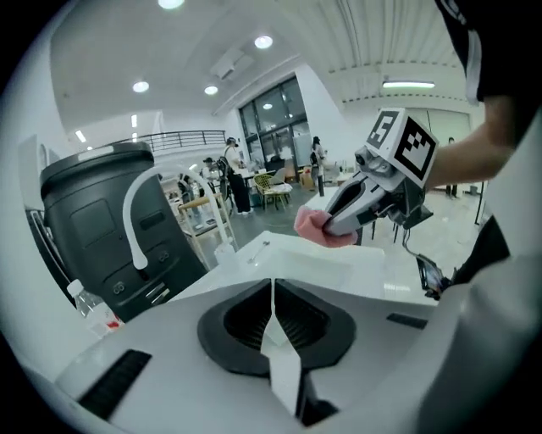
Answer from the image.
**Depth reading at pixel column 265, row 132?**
4886 millimetres.

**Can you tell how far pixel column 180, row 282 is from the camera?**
507 millimetres.

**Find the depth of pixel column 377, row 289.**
250 millimetres.

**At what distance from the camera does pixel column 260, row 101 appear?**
4353 millimetres.

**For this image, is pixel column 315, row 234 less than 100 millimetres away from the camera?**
Nope.

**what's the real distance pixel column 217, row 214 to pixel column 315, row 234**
254 millimetres.

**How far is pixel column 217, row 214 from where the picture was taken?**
321 millimetres.

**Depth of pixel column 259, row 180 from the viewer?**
2154 millimetres.

